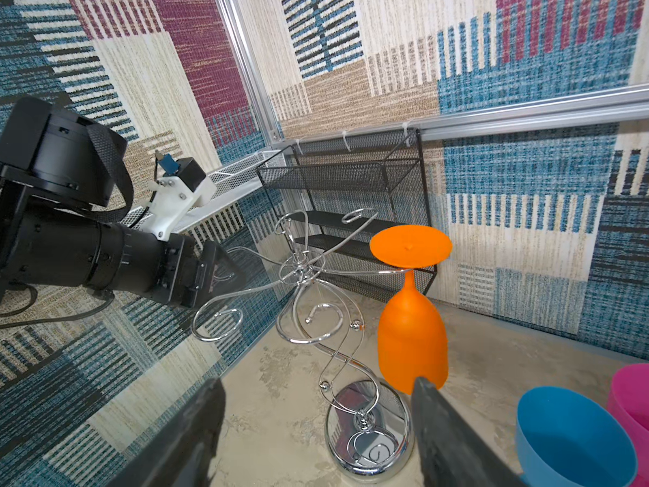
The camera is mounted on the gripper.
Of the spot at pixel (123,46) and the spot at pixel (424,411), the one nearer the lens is the spot at pixel (424,411).
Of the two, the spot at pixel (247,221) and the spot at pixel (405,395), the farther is the spot at pixel (247,221).
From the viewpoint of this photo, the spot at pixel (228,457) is 48.8 centimeters away.
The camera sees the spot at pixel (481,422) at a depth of 43.2 centimeters.
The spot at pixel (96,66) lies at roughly 45.5 centimeters from the camera.
